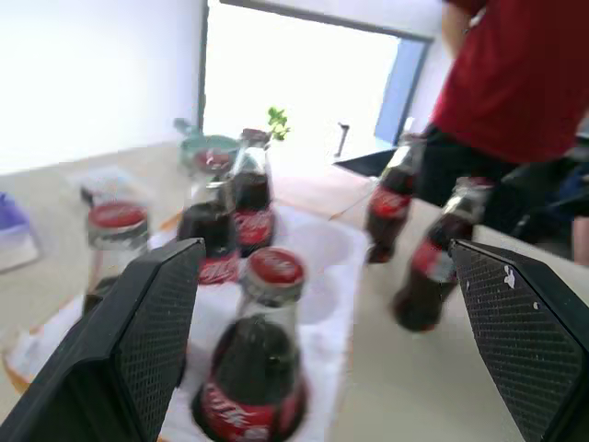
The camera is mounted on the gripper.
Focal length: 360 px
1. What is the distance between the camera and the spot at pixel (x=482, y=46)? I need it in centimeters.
It's about 88.6cm away.
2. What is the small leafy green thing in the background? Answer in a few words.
A plant
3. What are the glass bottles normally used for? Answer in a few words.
Holding soft drinks
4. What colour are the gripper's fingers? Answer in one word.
Black
